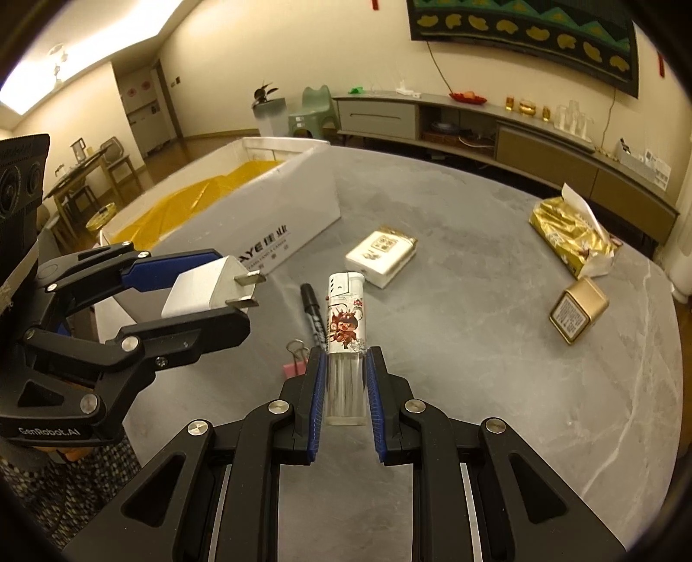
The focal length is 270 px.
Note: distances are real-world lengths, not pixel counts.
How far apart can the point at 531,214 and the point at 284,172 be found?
362 millimetres

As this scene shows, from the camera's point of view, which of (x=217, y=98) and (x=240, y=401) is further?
(x=217, y=98)

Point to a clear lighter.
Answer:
[346, 337]

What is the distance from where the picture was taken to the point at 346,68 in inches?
61.65

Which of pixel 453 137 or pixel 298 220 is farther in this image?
pixel 453 137

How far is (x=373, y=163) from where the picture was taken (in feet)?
1.73

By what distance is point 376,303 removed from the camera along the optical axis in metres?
0.28

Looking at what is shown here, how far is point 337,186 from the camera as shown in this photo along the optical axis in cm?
47.2

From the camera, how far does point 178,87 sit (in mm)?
3029

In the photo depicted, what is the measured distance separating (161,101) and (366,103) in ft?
16.80

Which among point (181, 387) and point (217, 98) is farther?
point (217, 98)

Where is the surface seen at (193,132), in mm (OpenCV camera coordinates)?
(-2744, -2830, 3746)

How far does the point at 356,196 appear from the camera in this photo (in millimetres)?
434

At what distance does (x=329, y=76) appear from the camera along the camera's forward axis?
1.70 metres

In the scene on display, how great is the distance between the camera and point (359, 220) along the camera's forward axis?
1.256 ft

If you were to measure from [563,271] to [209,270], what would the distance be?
386 mm

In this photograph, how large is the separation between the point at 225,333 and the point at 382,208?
35.0 cm

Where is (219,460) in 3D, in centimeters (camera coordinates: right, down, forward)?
(-3.7, 5.3, 6.2)
